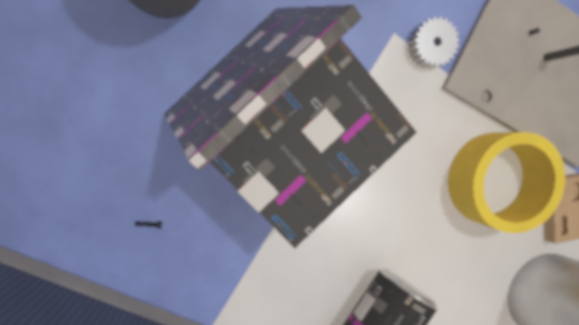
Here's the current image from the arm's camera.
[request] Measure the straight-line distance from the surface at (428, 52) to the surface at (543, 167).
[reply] about 16 cm
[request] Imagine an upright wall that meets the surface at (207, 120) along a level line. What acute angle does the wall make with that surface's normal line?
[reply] about 72°
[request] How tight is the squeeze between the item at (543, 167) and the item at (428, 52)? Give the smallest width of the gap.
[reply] about 8 cm
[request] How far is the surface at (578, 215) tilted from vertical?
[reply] about 90°
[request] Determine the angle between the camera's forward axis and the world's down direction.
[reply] about 9°
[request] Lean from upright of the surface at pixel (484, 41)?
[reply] about 90°
